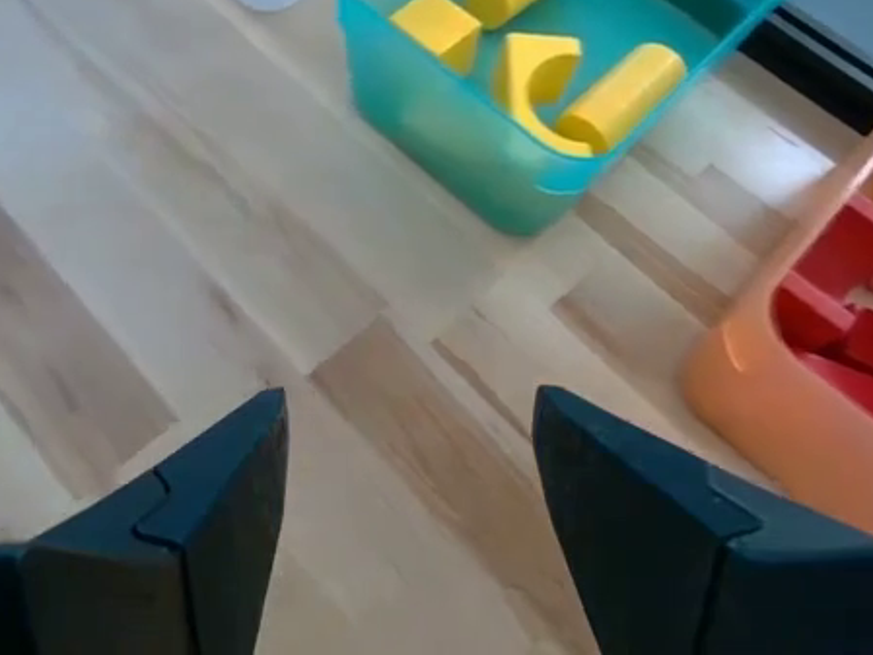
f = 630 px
Input: how far ahead of the gripper tips is the orange bin @ (x=813, y=393) along its axis
Reply in plain English.
Output: For the fingertips to be even with the orange bin @ (x=813, y=393), the arm must advance 65 millimeters.
Input: Side offset from my fingertips to the orange bin @ (x=813, y=393)? Reply in plain English.
Output: Taken left-right from the claw, the orange bin @ (x=813, y=393) is located 121 millimeters right.
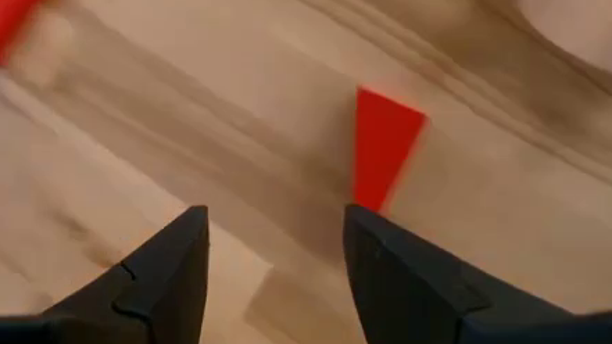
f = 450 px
Input: how far ahead of the gripper tips is the red wedge @ (x=383, y=146) along its axis
Reply in plain English.
Output: For the fingertips to be even with the red wedge @ (x=383, y=146), the arm must advance 73 millimeters.
Input: Side offset from my fingertips to the red wedge @ (x=383, y=146)? Reply in plain English.
Output: Taken left-right from the claw, the red wedge @ (x=383, y=146) is located 47 millimeters right.
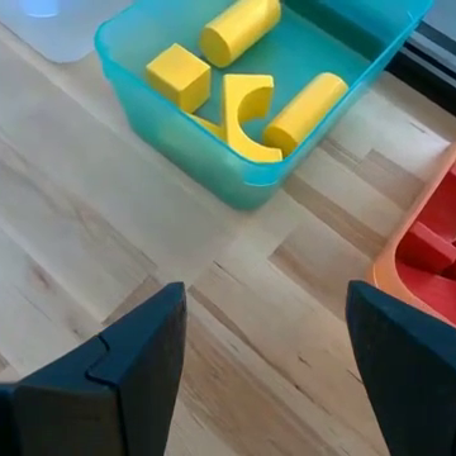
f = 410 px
Input: how far ahead of the gripper tips is the green bin @ (x=252, y=181) along its axis
Reply in plain English.
Output: For the fingertips to be even with the green bin @ (x=252, y=181), the arm must advance 109 millimeters.
